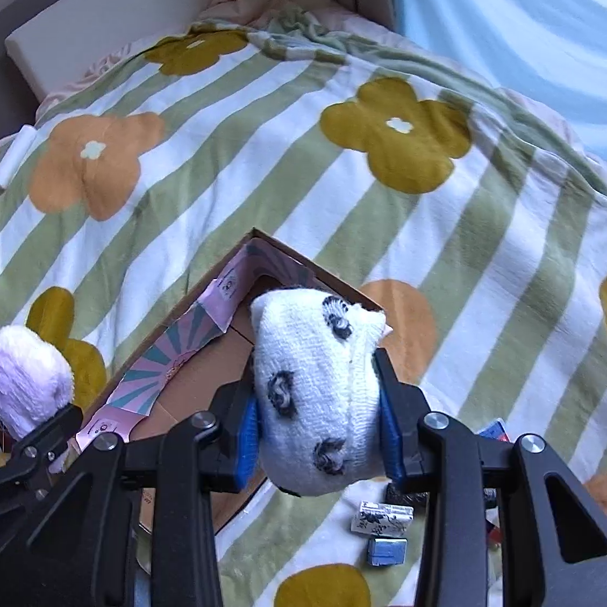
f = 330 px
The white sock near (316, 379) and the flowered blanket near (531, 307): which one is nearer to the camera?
The white sock.
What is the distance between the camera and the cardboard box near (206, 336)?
14.5 in.
